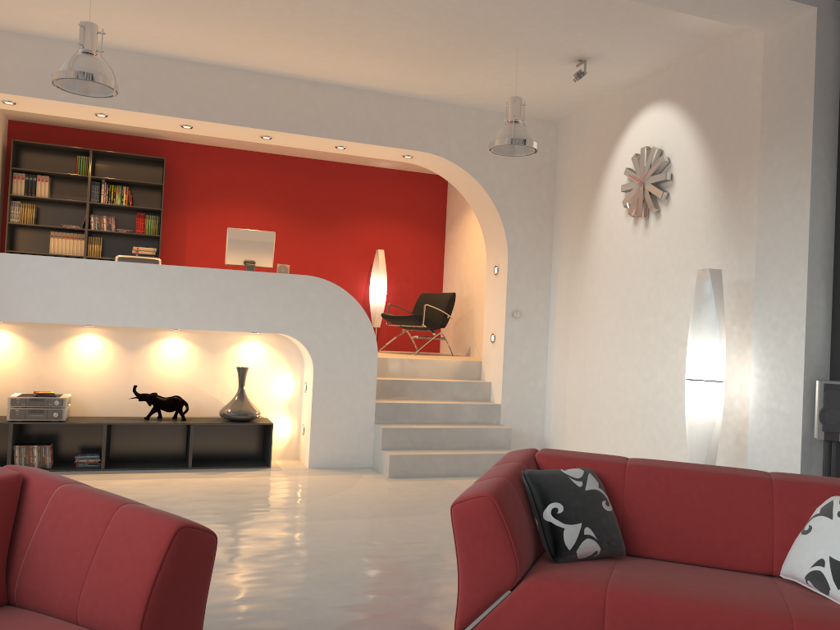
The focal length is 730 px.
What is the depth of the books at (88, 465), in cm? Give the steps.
Endpoints: (75, 464), (100, 464)
True size ≈ 21.1 cm
Size in the image = 100 - 75 = 25 px
Depth = focal length · true size / size in the image = 730 · 21.1 / 25 = 616.1 cm
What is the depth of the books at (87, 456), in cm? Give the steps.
Endpoints: (74, 456), (100, 456)
True size ≈ 21.7 cm
Size in the image = 100 - 74 = 26 px
Depth = focal length · true size / size in the image = 730 · 21.7 / 26 = 609.3 cm
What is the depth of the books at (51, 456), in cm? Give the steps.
Endpoints: (51, 443), (51, 469)
True size ≈ 21.1 cm
Size in the image = 469 - 443 = 26 px
Depth = focal length · true size / size in the image = 730 · 21.1 / 26 = 592.4 cm
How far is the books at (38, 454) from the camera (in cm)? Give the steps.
Endpoints: (38, 445), (38, 468)
True size ≈ 19.1 cm
Size in the image = 468 - 445 = 23 px
Depth = focal length · true size / size in the image = 730 · 19.1 / 23 = 606.2 cm
